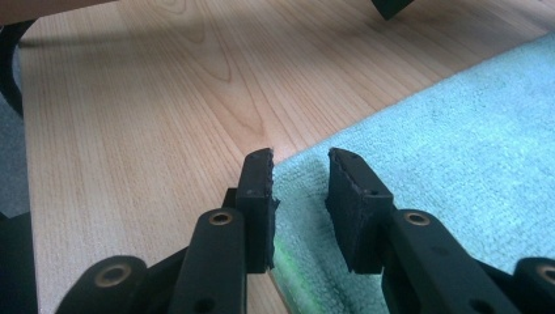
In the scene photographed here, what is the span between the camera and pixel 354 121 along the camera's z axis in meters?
0.135

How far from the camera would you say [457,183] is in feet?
0.380

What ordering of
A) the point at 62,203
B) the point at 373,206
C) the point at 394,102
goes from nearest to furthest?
the point at 373,206 < the point at 62,203 < the point at 394,102

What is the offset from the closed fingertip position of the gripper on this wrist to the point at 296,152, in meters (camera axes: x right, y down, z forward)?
(0.000, -0.008, 0.014)

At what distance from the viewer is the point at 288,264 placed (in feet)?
0.325

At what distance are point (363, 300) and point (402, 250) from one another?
0.026m

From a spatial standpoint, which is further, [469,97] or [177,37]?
[177,37]

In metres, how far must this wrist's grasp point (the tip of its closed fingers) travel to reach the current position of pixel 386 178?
0.037

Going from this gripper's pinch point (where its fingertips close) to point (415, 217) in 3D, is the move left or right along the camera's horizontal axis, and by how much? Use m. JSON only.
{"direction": "right", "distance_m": 0.025}

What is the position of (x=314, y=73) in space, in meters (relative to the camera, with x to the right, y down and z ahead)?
(0.020, -0.045, 0.153)

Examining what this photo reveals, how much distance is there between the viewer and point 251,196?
7.1 centimetres

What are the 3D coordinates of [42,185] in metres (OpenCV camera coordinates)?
(-0.100, 0.012, 0.120)

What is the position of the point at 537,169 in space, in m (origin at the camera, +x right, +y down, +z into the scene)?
(0.109, 0.005, 0.119)

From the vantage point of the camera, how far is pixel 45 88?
0.501 ft

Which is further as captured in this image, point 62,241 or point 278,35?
point 278,35

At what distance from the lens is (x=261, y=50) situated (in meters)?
0.165

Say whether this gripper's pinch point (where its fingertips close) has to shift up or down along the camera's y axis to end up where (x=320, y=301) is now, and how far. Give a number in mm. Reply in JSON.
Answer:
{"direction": "down", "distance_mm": 41}

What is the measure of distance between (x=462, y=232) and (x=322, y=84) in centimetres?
9.1

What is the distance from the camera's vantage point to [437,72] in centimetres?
15.1

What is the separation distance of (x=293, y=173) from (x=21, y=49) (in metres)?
0.189

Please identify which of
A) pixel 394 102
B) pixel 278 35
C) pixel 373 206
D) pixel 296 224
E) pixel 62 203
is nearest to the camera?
pixel 373 206

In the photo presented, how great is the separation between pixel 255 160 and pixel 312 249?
32 millimetres

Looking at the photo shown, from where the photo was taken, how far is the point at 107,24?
0.184 meters

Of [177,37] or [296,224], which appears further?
[177,37]

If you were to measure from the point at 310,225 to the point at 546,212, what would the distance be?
0.094 meters

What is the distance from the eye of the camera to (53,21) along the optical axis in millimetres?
187

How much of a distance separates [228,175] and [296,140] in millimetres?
34
